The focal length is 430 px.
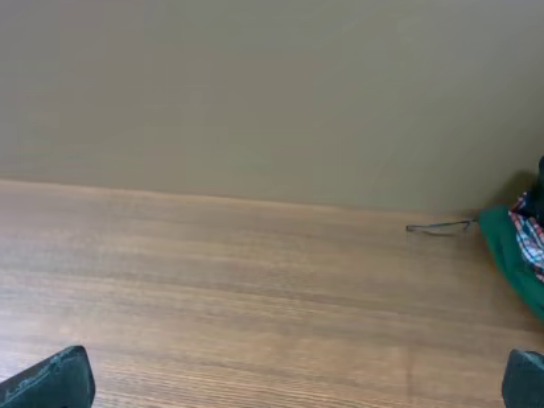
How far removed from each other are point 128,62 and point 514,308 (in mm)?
552

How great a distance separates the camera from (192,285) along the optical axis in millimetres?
450

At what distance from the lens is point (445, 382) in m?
0.324

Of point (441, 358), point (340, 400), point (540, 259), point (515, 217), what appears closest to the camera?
point (340, 400)

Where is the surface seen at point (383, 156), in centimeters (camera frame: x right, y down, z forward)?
(15.4, -6.5, 57.8)

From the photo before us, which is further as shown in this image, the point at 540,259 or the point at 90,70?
the point at 90,70

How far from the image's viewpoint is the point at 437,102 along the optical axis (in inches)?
20.89

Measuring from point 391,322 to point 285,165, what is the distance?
0.292 metres

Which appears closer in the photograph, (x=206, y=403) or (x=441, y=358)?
(x=206, y=403)

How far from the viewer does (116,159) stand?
66.3 centimetres

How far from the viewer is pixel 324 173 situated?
1.989ft

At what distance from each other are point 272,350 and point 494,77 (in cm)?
41.4

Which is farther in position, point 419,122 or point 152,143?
point 152,143

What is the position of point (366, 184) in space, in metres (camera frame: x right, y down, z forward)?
(0.135, -0.028, 0.601)

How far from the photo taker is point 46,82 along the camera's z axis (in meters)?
0.627

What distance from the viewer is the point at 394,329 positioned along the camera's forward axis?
381mm

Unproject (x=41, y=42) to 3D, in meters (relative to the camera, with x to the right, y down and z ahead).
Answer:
(-0.306, -0.215, 0.601)

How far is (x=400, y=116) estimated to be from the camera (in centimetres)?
54.8

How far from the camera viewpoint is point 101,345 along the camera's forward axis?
37.1cm

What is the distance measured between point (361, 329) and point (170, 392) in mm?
169

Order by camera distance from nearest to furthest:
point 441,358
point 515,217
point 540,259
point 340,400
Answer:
1. point 340,400
2. point 441,358
3. point 540,259
4. point 515,217

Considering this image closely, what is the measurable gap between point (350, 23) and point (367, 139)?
0.148 metres

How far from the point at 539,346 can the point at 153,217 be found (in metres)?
0.473
